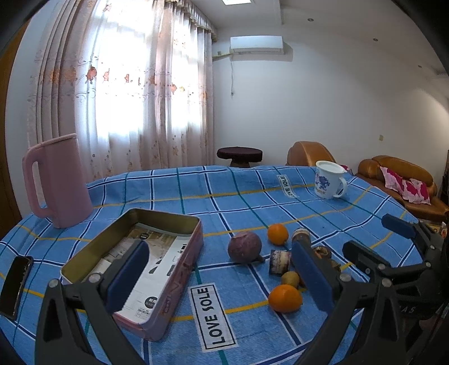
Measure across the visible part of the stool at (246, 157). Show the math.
Physical span ~ 57.5 cm
Edges: (217, 157), (262, 157)
Span in the image = 262 - 217 = 45 px
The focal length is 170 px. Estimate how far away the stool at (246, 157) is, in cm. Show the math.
Distance from the camera = focal length * physical span / span in the image = 170 * 57.5 / 45 = 217.2 cm
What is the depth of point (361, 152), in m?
1.99
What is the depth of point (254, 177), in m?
0.49
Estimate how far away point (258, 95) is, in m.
2.23
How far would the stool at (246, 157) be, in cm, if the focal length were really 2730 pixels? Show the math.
Distance from the camera = focal length * physical span / span in the image = 2730 * 57.5 / 45 = 3488.3 cm
